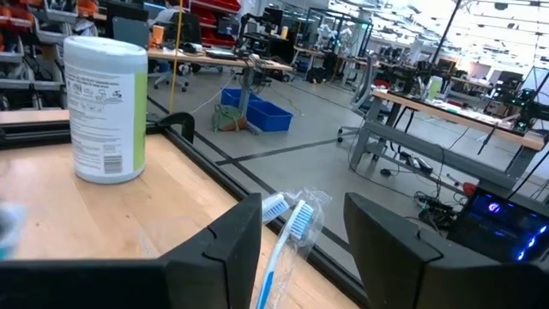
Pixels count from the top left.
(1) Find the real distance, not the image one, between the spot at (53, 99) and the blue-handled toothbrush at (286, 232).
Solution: 2.20 meters.
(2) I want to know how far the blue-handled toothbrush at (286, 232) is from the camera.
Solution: 0.24 meters.
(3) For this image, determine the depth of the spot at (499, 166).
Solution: 2.25 meters.
